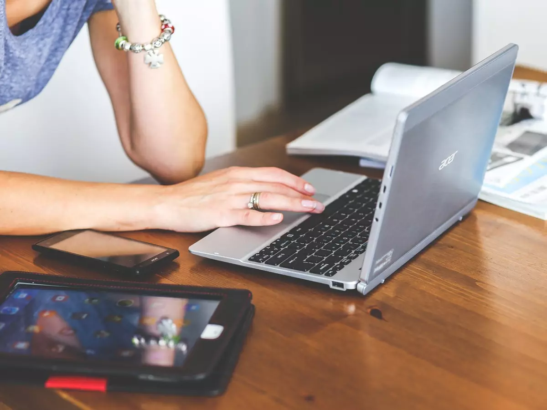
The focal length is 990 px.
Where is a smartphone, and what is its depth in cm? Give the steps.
Position in the image: (106, 251)
Opposite edges: (34, 243), (178, 257)
Apparent size = √((178 − 34)² + (257 − 243)²) = 145 px
True size ≈ 14.1 cm
Distance = focal length × true size ÷ apparent size = 990 × 14.1 ÷ 145 = 96.3 cm
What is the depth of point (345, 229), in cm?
100.2
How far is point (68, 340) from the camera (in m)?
0.823
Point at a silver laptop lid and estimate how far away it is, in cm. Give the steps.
Position in the image: (437, 162)
Opposite edges: (370, 282), (509, 44)
Apparent size = √((509 − 370)² + (282 − 44)²) = 276 px
True size ≈ 25.4 cm
Distance = focal length × true size ÷ apparent size = 990 × 25.4 ÷ 276 = 91.1 cm
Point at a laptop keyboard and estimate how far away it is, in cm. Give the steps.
Position in the image: (327, 234)
Opposite edges: (259, 263), (381, 182)
Apparent size = √((381 − 259)² + (263 − 182)²) = 146 px
True size ≈ 14.5 cm
Distance = focal length × true size ÷ apparent size = 990 × 14.5 ÷ 146 = 98.3 cm
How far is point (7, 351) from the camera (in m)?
0.813
